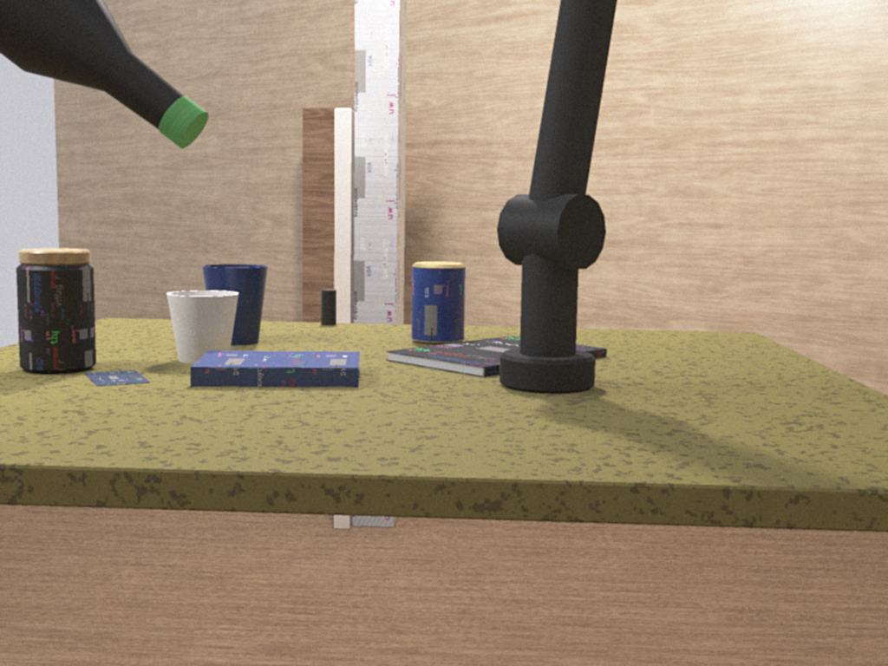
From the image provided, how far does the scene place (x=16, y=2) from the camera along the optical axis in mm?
639

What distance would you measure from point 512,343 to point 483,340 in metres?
0.047

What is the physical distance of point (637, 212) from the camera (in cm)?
363.5

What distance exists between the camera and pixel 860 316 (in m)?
3.200

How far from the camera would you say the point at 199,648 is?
219.9 centimetres

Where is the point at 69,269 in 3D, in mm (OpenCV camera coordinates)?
(-404, -69, 1092)

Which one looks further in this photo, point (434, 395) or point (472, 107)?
point (472, 107)

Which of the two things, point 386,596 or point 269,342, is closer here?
point 269,342

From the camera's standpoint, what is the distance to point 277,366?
1.053 metres

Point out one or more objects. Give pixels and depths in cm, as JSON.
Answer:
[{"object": "cup", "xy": [247, 297], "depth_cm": 133.7}, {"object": "cylinder", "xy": [328, 307], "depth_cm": 158.4}]

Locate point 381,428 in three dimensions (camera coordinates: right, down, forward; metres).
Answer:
(-0.053, 0.082, 0.862)

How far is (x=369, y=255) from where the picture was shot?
115.70 inches

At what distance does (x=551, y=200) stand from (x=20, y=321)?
58.7cm

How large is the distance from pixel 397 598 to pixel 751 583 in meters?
0.926

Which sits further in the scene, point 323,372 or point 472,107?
point 472,107

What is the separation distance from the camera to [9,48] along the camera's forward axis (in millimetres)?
655

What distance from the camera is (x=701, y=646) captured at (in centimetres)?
224.9

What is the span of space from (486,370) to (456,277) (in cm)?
27.6
